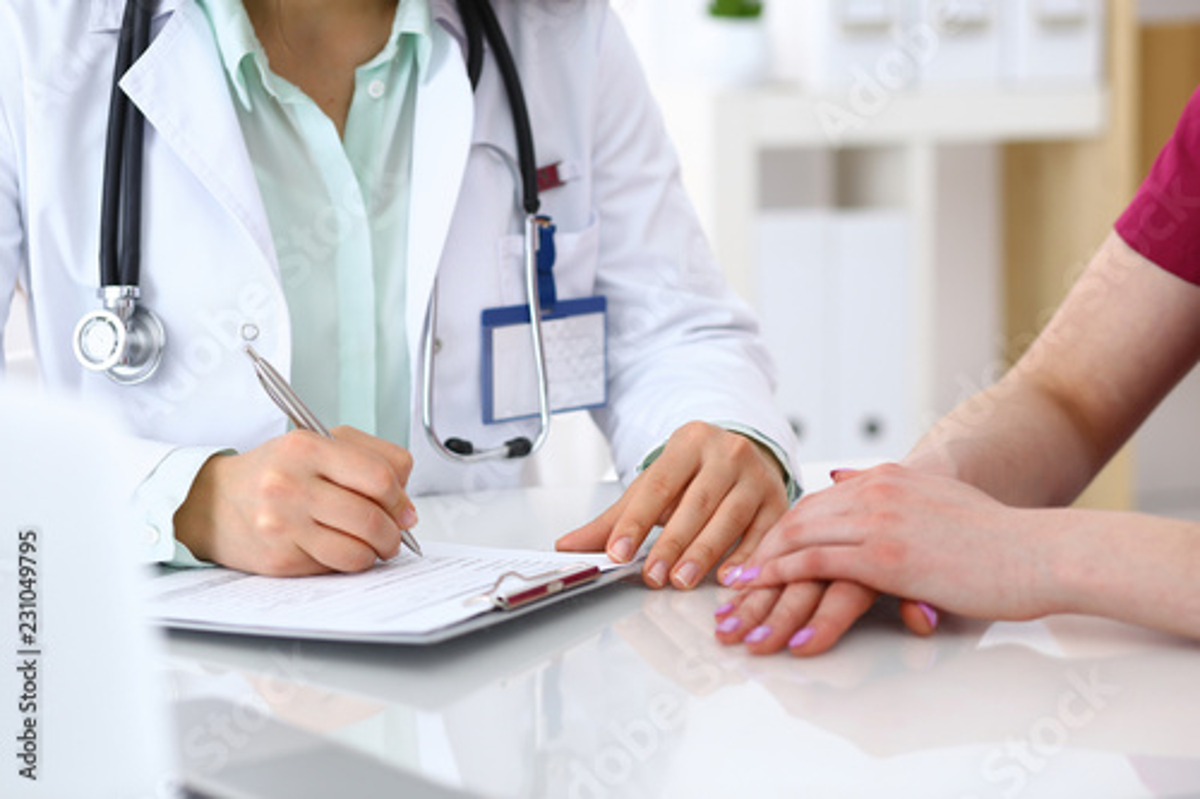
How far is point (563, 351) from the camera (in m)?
1.29
